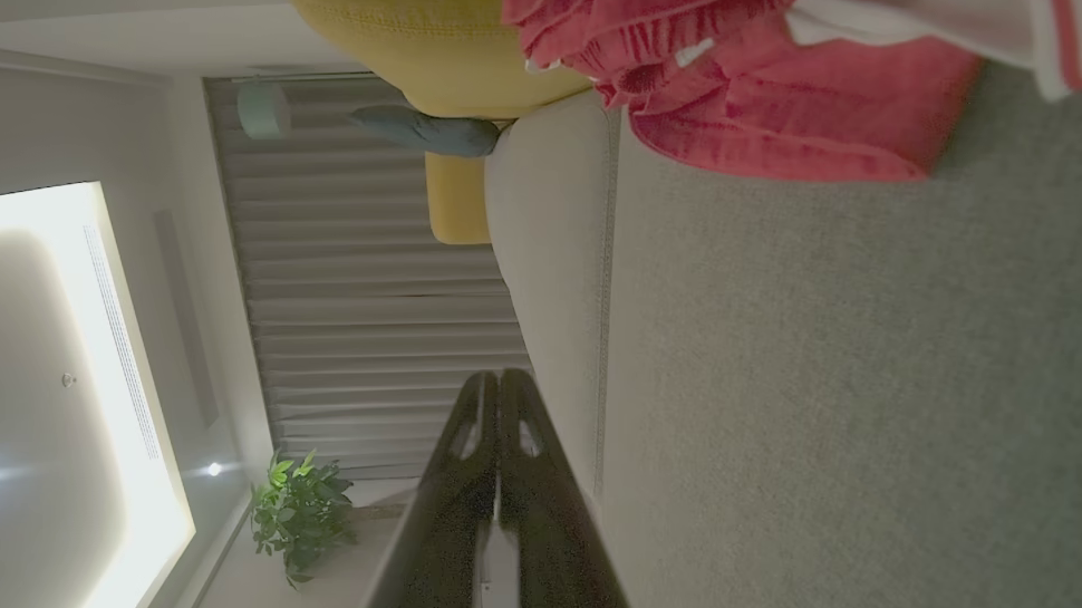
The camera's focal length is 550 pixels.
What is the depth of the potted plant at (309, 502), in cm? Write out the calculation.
Physical span ≈ 70.7 cm
Edges: (256, 547), (339, 478)
Span in pixels = √((339 − 256)² + (547 − 478)²) = 108 px
Depth = focal length × physical span ÷ span in pixels = 550 × 70.7 ÷ 108 = 360.0 cm
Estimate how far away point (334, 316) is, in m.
4.06
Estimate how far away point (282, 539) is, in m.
3.58
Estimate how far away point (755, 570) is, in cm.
21.7
